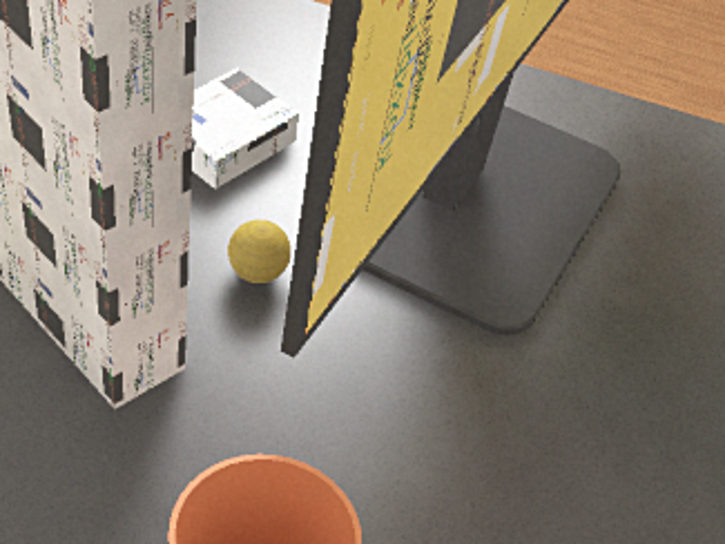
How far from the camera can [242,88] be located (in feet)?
2.749

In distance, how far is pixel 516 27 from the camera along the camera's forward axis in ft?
2.188

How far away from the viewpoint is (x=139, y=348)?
2.072 feet

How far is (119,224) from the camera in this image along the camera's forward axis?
548 millimetres

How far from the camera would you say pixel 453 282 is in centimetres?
75.7

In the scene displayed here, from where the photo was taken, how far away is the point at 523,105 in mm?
918

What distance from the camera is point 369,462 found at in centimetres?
65.6

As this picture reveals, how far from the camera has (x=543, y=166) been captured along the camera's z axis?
2.804 ft

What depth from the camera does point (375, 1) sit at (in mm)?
416
